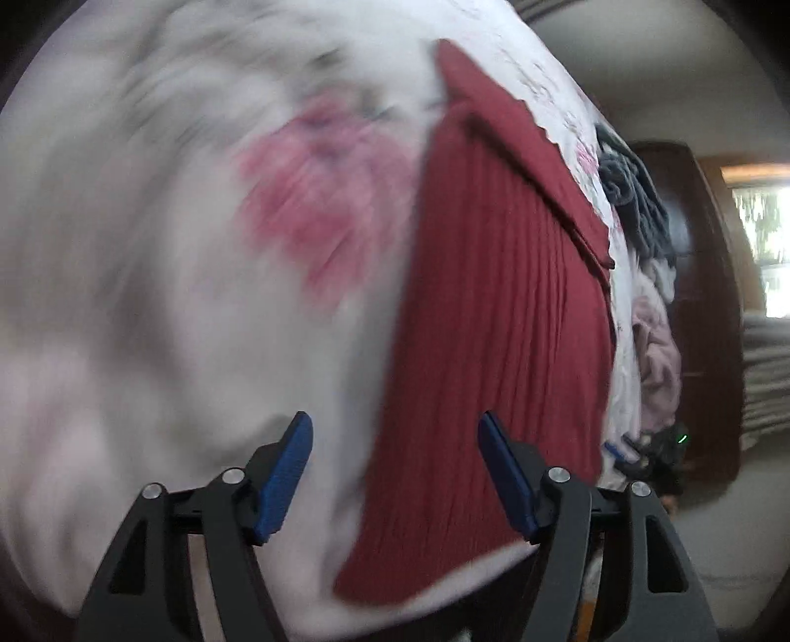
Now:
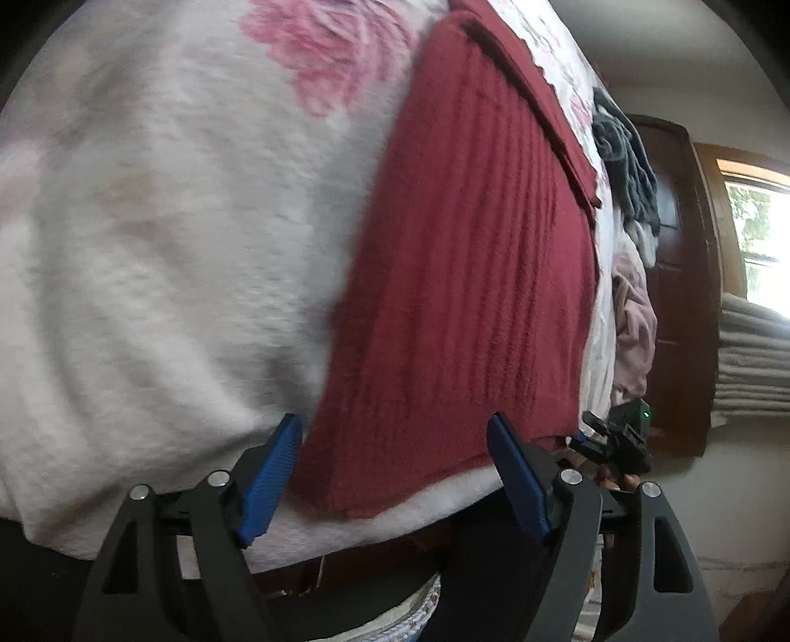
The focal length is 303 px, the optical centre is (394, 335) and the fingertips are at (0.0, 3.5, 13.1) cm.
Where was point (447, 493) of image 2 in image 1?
[469, 575]
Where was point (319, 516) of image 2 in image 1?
[362, 607]
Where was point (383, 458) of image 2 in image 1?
[411, 560]
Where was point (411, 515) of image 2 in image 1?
[436, 596]
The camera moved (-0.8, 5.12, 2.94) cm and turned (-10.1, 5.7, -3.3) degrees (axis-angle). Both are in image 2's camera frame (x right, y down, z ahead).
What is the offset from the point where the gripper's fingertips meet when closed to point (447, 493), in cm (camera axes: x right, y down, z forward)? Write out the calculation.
Same point in image 1: (469, 575)
Lens distortion: too large to triangulate
Estimated depth ≈ 18.7 cm
Right of the camera ≈ 3.6 cm
Down from the camera ≈ 10.9 cm
Offset = (right, down, depth) − fingertips = (3.6, 10.9, 18.7) − (0.0, 3.5, 13.1) = (3.6, 7.4, 5.6) cm
Would the fingertips close on that exact spot? no
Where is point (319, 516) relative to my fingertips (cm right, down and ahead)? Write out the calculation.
Same point in image 1: (362, 607)
Lens distortion: too large to triangulate
Estimated depth ≈ 11.6 cm
Right of the camera ≈ -3.4 cm
Down from the camera ≈ 8.2 cm
Offset = (right, down, depth) − fingertips = (-3.4, 8.2, 11.6) − (0.0, 3.5, 13.1) = (-3.4, 4.7, -1.5) cm
Would the fingertips close on that exact spot? no
